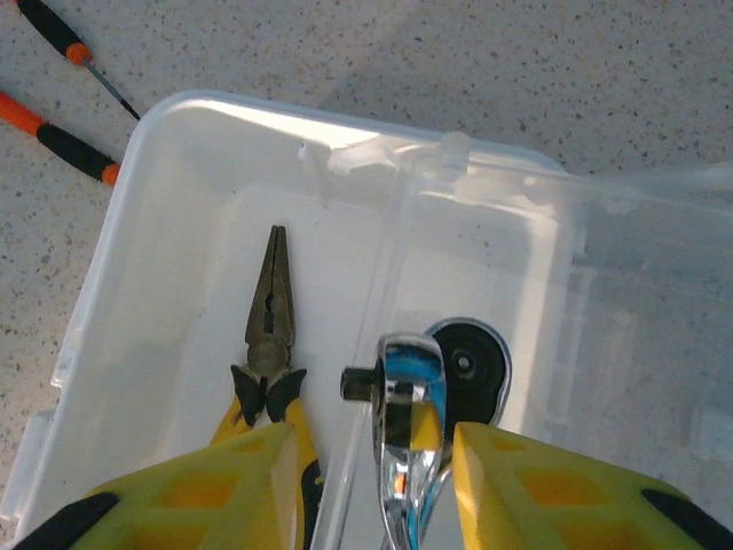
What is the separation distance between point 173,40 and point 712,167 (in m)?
0.280

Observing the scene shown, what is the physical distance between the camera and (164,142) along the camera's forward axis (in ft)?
0.513

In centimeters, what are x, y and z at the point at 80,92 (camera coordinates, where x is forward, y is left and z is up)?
(23.7, 15.4, 10.0)

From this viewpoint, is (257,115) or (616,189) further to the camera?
(257,115)

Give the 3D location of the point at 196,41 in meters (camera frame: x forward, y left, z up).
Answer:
(0.238, 0.092, 0.127)

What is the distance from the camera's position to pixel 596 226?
0.133 m

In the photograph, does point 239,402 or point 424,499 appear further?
point 239,402

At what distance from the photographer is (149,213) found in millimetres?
158

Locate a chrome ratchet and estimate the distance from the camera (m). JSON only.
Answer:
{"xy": [407, 395], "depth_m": 0.095}

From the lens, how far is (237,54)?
23.6 centimetres

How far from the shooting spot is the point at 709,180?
0.211 metres

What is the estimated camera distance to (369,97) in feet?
0.747

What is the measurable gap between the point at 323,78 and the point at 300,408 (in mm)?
164

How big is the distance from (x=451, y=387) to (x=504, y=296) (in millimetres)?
102

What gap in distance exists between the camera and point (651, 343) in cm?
20.1

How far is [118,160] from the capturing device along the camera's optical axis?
0.755 ft

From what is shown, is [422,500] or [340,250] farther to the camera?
[340,250]

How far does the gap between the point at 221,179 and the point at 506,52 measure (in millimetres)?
156
